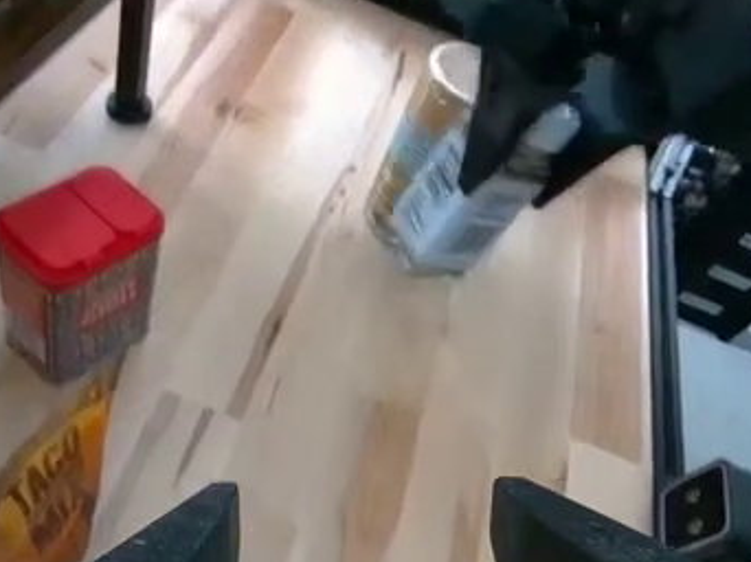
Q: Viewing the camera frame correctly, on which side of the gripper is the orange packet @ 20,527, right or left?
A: Left.
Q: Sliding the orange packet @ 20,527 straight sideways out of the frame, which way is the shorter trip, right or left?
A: Left.
